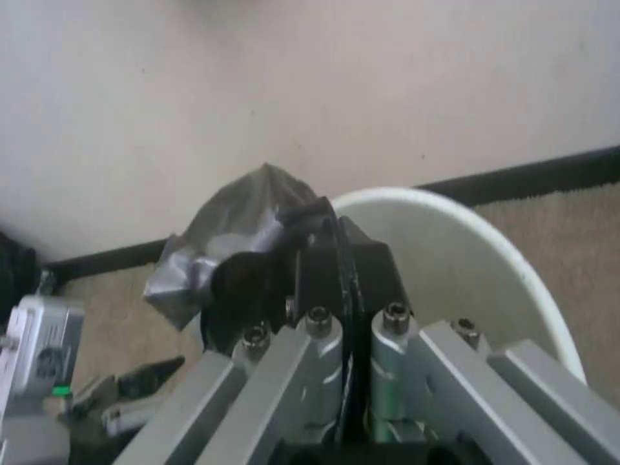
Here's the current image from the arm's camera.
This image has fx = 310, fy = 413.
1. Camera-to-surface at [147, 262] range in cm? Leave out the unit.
76.3
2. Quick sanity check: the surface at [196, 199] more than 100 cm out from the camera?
No.
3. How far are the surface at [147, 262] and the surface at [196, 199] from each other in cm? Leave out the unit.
23.7
